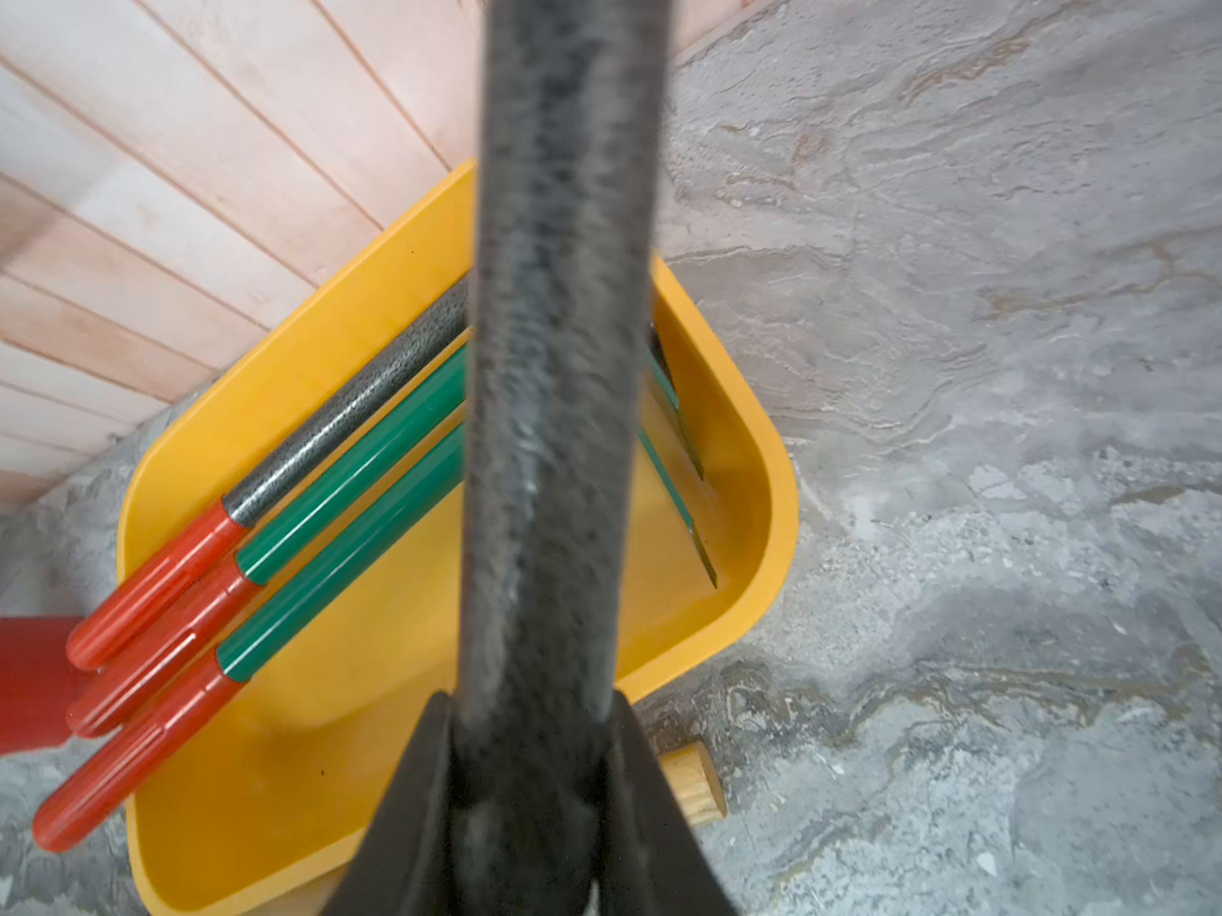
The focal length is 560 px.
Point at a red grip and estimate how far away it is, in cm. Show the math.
Position in the image: (207, 540)
Endpoints: (72, 662), (229, 517)
Size in pixels = sqrt((229 - 72)^2 + (662 - 517)^2) = 214 px
Real size: about 11.4 cm
Distance from the camera = focal length * real size / size in pixels = 560 * 11.4 / 214 = 29.8 cm
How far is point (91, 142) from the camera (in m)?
0.345
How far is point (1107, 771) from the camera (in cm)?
18.3
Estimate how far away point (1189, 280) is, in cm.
20.7
